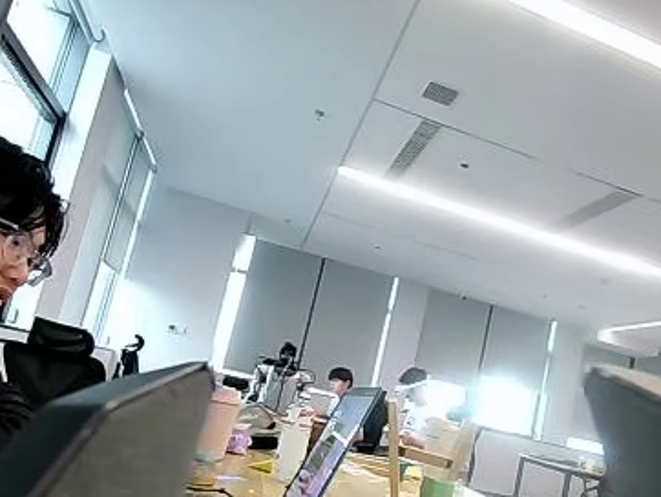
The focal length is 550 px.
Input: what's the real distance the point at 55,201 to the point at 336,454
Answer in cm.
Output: 46.3
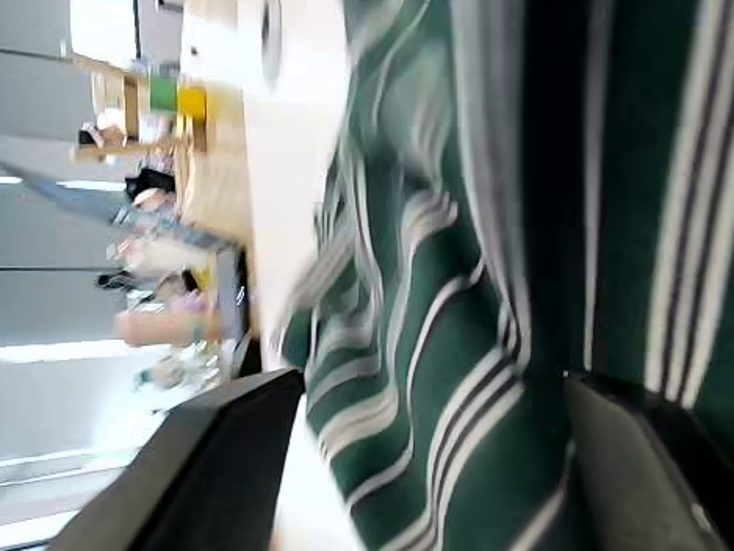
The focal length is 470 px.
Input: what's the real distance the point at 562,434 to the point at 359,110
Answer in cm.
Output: 12.0
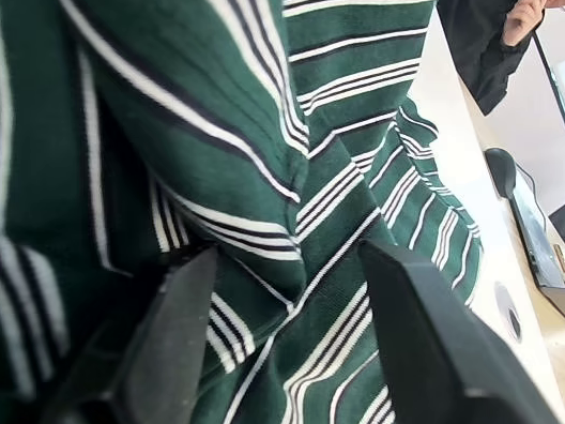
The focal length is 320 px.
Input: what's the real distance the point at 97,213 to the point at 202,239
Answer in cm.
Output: 2.7
